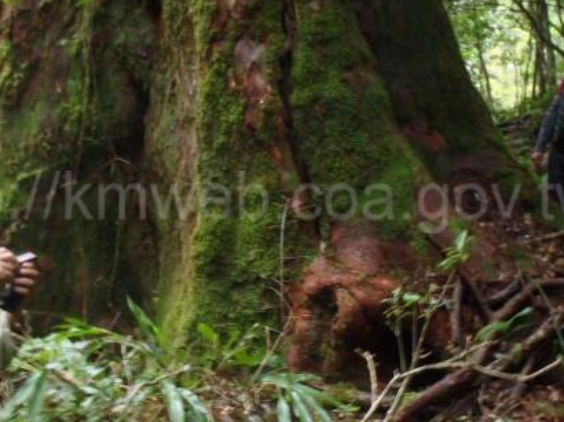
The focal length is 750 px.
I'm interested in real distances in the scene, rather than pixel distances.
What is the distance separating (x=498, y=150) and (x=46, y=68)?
3.54m

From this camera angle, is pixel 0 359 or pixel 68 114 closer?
pixel 0 359

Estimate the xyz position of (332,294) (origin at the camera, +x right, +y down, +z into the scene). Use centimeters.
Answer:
(29, 49, 446)

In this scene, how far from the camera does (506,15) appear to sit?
13.9 m

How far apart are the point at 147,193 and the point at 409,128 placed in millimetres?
2036

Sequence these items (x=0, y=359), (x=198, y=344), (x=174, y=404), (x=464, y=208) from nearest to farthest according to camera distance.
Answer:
(x=0, y=359) → (x=174, y=404) → (x=198, y=344) → (x=464, y=208)

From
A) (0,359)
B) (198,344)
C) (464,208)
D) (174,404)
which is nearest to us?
(0,359)

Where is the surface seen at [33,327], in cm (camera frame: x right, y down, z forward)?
(-178, 84, 535)

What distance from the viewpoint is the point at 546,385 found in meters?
4.22

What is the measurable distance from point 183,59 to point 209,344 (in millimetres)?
2048

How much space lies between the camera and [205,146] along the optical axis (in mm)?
4920

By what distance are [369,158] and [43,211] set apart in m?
2.44

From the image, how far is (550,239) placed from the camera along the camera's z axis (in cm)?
530

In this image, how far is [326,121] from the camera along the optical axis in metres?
4.82

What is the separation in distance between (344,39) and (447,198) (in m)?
1.24

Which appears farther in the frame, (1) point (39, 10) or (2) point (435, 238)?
(1) point (39, 10)

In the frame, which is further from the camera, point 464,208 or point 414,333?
point 464,208

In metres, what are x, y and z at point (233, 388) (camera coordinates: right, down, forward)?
(-0.26, 0.95, 4.04)

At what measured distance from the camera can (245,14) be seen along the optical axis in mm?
4921

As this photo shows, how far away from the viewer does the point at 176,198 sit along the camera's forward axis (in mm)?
5285

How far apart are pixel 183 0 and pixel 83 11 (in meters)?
1.02

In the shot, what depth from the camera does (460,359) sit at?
4144 millimetres

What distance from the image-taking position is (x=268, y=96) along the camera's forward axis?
4813mm
